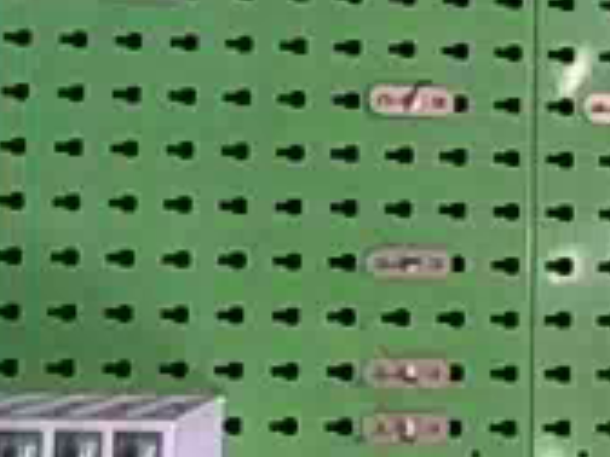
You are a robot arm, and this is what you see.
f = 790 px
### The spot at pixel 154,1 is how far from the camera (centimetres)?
76.7 cm

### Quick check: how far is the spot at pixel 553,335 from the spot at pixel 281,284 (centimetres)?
25.4 cm

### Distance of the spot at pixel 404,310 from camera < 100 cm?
yes

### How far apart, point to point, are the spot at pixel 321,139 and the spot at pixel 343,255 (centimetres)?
11.0 cm

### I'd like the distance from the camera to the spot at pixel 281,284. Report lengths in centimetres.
72.9 cm

